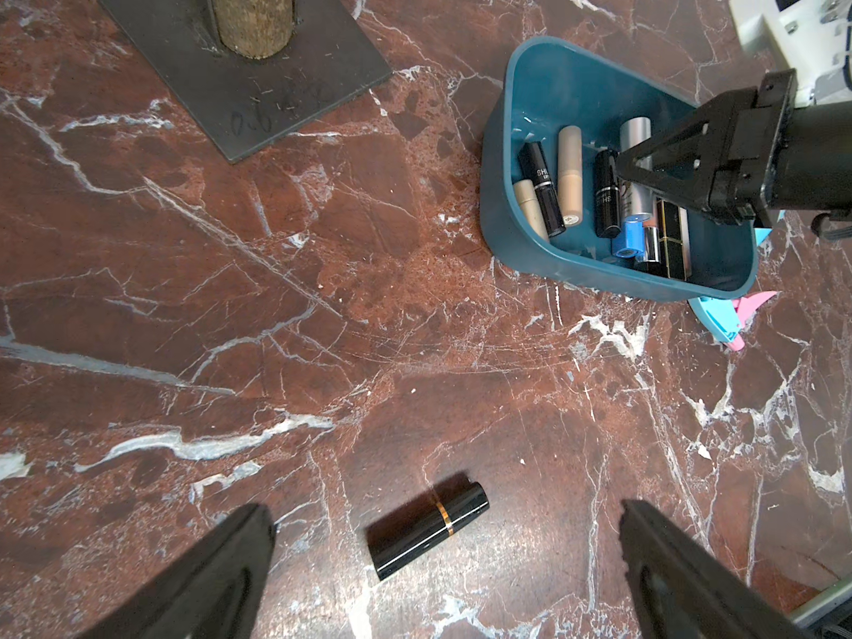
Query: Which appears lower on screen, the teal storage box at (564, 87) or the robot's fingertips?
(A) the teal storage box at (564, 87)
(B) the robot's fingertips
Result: (B) the robot's fingertips
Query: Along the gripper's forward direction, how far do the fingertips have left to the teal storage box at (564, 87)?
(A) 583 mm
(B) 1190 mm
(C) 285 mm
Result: (C) 285 mm
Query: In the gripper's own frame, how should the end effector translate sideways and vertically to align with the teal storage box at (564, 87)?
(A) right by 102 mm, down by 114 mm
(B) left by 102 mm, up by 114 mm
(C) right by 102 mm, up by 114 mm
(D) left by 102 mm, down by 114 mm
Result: (C) right by 102 mm, up by 114 mm
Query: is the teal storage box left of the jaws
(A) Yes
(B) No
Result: (B) No
